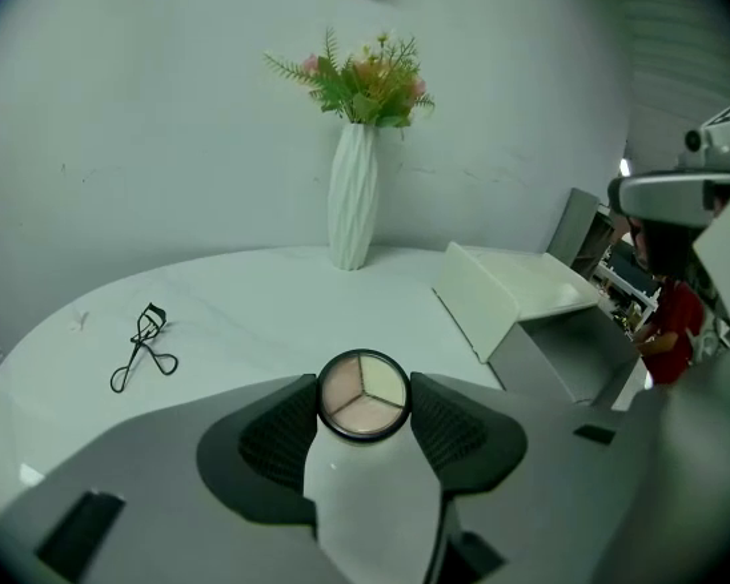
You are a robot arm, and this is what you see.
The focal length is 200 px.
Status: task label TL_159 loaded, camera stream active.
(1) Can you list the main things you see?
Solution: I see a vase of flowers, an eyelash curler, a round makeup palette, an open box and a person in red on a white table and in the background.
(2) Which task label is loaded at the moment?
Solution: TL_159
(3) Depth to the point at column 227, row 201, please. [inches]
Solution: 11.0
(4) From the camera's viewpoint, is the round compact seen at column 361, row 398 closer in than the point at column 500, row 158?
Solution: yes
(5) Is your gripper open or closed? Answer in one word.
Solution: Closed
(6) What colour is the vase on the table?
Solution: White
